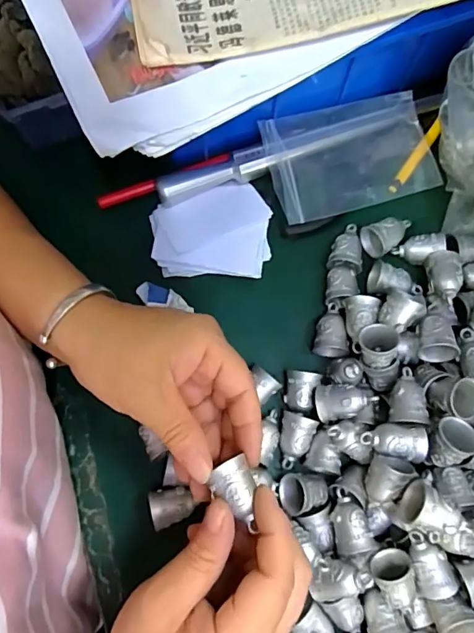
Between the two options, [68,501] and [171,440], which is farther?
[68,501]

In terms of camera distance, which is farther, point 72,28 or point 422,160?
point 422,160

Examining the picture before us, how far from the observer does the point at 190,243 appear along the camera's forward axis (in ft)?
1.112

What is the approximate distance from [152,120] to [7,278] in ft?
0.396

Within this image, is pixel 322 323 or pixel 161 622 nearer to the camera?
pixel 161 622

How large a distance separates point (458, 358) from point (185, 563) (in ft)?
0.698

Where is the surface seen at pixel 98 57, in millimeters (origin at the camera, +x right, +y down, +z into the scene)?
(-82, -153, 276)

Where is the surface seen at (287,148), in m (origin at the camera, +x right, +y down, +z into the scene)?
(0.038, -0.127, 0.351)

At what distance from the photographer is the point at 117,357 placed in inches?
9.19

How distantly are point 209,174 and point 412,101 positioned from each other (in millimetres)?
165

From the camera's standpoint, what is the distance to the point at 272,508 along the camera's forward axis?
0.226m

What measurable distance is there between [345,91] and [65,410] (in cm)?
30.7

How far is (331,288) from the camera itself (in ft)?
1.075

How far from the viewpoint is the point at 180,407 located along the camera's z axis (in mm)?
236

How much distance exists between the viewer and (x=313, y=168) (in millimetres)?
353

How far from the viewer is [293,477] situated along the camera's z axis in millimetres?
297

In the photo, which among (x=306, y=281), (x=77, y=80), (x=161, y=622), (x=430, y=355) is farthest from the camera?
(x=306, y=281)

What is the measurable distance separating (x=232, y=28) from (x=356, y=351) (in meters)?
0.217

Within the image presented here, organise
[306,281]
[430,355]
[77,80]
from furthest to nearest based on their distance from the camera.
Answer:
1. [306,281]
2. [430,355]
3. [77,80]

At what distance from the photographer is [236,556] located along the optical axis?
9.58 inches

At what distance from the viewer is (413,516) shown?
0.258 m

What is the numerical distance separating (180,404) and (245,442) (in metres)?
0.043

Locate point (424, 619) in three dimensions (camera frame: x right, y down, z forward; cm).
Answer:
(11.2, 18.1, 28.0)
